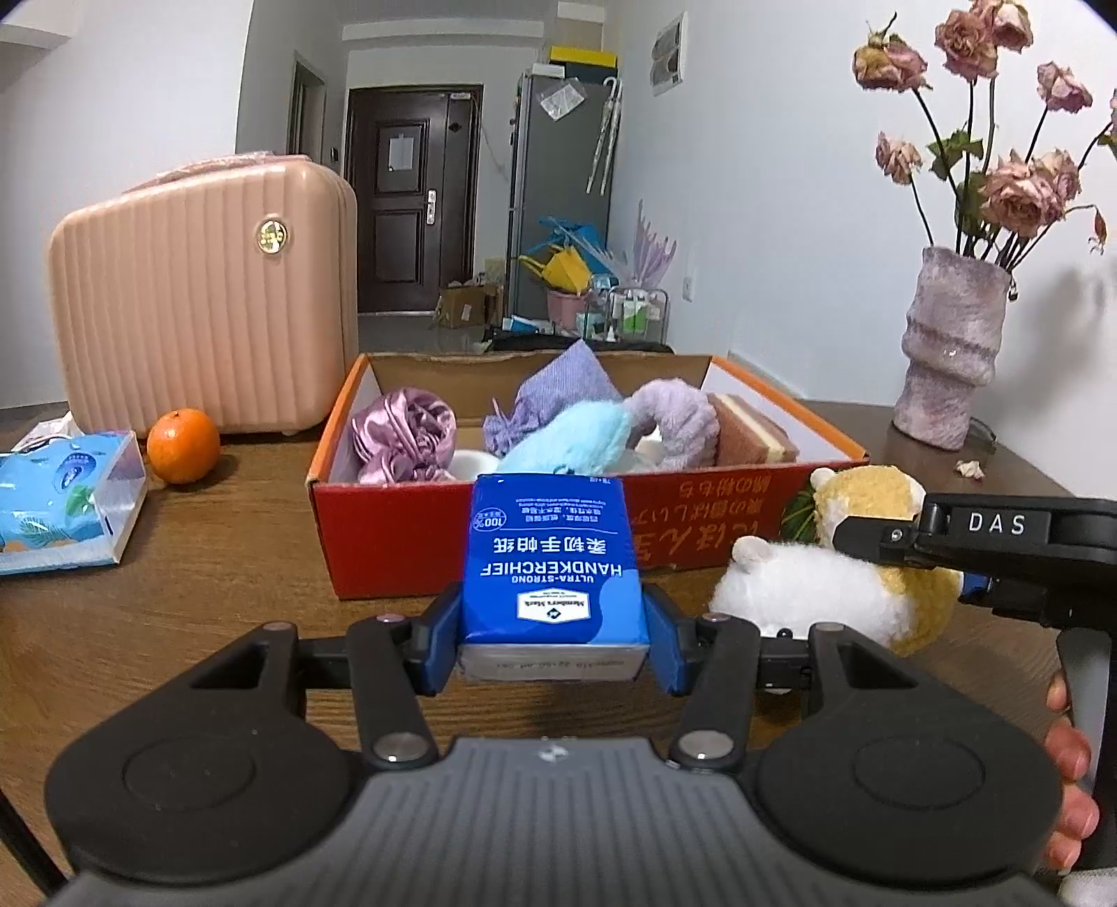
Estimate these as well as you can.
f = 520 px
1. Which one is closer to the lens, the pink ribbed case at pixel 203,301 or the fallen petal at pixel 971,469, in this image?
the pink ribbed case
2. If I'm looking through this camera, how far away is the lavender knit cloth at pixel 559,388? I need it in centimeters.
approx. 41.4 cm
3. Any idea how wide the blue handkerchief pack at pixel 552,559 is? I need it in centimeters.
approx. 4.8 cm
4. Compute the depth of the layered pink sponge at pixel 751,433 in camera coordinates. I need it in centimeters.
approx. 31.0 cm
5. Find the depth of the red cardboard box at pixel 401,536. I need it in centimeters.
approx. 24.1 cm
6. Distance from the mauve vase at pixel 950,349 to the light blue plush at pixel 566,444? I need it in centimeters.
approx. 51.5 cm
